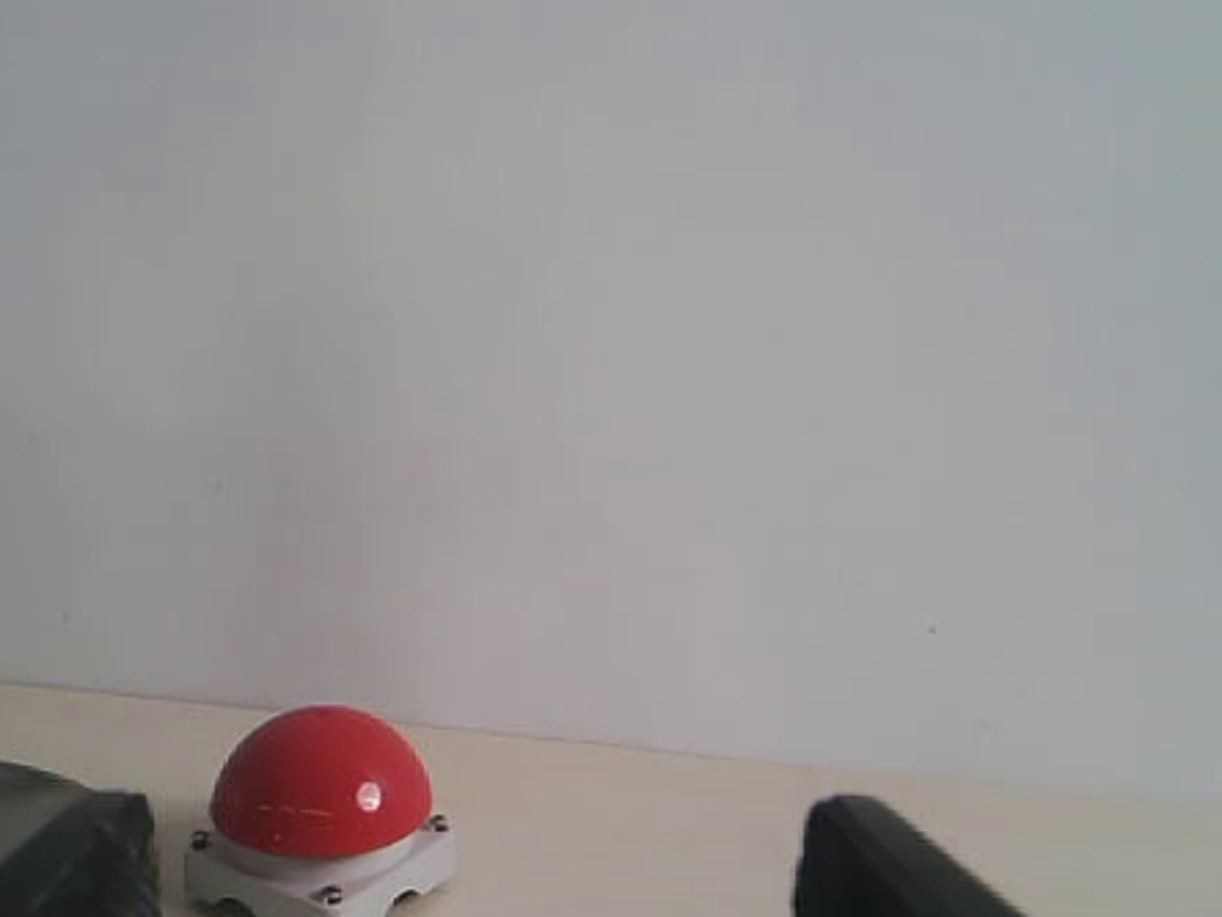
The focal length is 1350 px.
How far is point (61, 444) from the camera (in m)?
0.724
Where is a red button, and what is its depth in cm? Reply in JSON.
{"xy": [326, 780], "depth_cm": 52.7}
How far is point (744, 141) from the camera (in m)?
0.612
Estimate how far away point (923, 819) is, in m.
0.644
